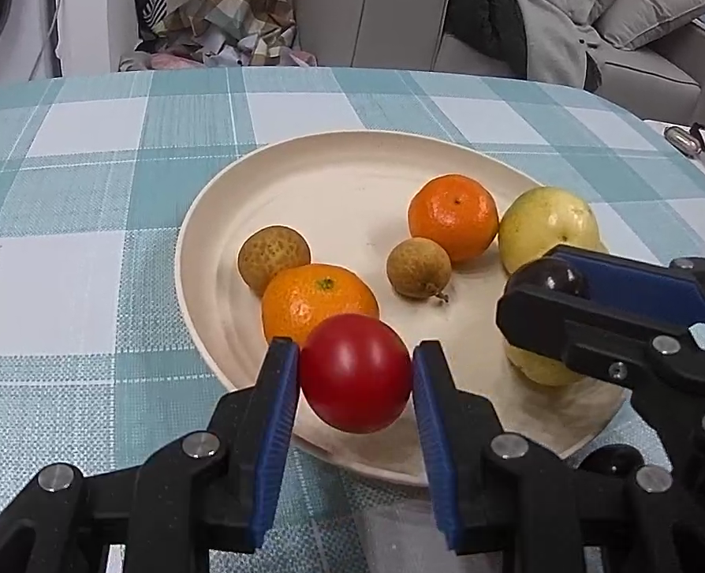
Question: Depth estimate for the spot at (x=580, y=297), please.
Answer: 133 millimetres

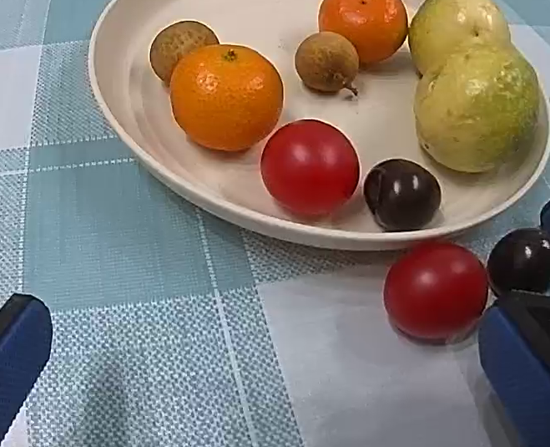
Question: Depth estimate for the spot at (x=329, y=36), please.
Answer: 201 millimetres

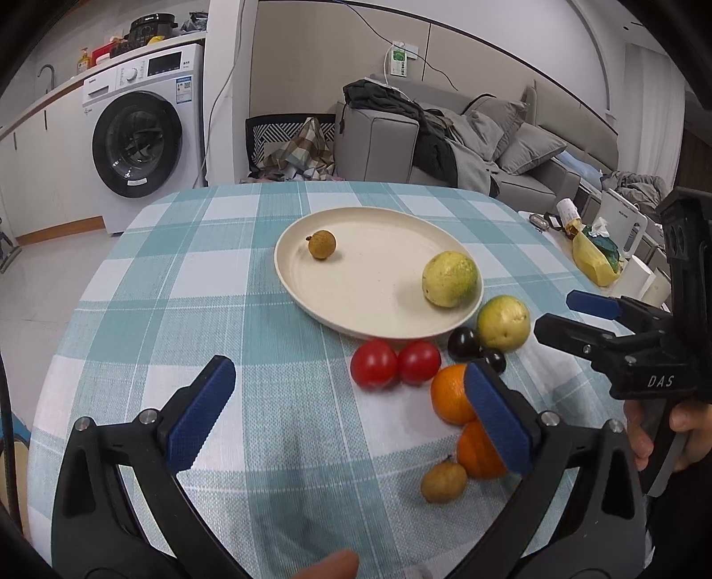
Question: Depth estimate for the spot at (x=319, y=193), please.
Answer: 414 millimetres

